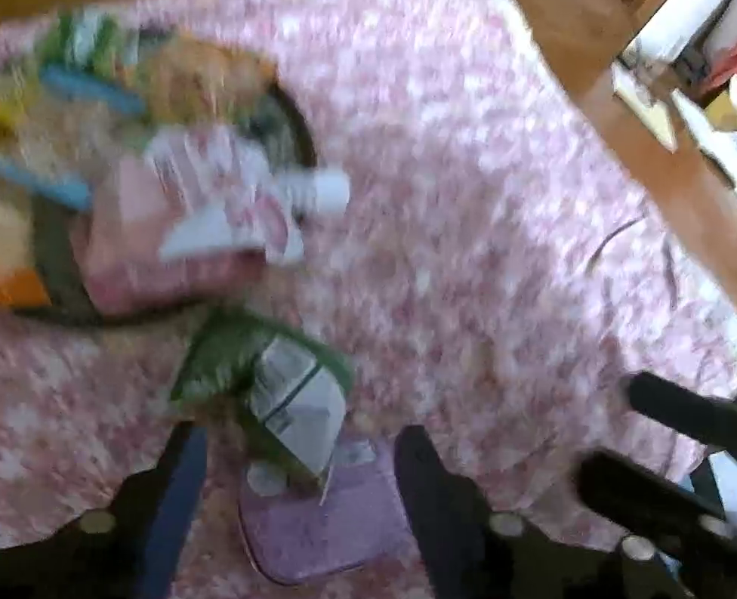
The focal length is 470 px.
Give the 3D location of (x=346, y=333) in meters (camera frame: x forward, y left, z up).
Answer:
(0.182, 0.008, -0.013)

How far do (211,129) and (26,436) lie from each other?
0.130m

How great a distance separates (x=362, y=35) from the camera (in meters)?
0.274

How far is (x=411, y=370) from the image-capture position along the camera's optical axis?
7.42 inches

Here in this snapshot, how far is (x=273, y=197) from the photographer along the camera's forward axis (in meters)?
0.161

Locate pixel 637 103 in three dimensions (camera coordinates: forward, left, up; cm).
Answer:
(53.6, -39.5, 27.5)

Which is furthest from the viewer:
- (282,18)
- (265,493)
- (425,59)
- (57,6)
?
(425,59)

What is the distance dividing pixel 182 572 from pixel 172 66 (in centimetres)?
18.5

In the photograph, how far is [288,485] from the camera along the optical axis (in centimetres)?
13.5

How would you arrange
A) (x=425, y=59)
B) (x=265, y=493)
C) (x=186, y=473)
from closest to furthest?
(x=186, y=473), (x=265, y=493), (x=425, y=59)

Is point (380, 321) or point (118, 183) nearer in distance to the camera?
point (118, 183)

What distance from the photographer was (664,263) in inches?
12.04

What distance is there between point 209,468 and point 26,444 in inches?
2.52

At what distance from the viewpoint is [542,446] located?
18.9 centimetres

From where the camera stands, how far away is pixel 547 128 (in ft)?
1.061

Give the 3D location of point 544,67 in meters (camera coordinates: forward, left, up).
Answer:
(0.375, -0.174, 0.216)

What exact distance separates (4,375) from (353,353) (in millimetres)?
131

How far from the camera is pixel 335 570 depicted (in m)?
0.131

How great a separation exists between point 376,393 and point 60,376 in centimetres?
11.8

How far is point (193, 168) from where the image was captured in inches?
5.79

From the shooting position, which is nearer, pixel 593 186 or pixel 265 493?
pixel 265 493

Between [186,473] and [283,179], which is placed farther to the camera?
[283,179]

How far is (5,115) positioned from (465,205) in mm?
219
